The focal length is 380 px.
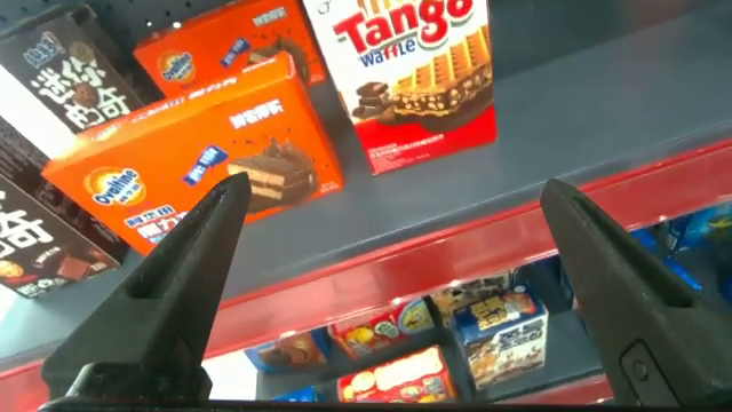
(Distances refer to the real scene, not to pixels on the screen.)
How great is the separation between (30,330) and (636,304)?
38.0cm

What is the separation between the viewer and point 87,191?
0.257m

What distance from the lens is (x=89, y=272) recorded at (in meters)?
0.310

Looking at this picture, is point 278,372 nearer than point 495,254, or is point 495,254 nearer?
point 495,254

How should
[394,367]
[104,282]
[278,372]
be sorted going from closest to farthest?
[104,282]
[394,367]
[278,372]

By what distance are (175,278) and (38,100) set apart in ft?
1.445

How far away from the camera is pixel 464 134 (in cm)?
27.7

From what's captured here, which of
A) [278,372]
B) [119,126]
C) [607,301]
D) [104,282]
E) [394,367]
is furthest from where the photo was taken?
[278,372]

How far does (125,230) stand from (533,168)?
0.982 ft

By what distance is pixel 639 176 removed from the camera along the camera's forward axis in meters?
0.237

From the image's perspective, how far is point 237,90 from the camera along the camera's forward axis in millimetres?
233

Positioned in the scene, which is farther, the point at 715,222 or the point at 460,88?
the point at 715,222

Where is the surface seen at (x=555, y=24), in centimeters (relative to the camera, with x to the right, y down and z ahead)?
(18.6, -18.0, 37.6)

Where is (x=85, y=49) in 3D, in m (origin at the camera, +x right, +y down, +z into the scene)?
(-0.268, -0.150, 0.365)

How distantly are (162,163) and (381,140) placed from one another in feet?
0.487

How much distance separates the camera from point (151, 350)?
0.070 m

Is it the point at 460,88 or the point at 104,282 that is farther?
the point at 104,282

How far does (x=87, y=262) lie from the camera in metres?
0.303

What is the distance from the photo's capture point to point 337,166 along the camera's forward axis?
0.294 metres

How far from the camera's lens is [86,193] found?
0.846ft

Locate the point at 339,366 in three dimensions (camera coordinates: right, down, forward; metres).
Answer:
(-0.043, 0.258, 0.620)

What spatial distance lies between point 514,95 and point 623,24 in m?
0.132

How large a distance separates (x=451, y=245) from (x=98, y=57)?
0.378 m
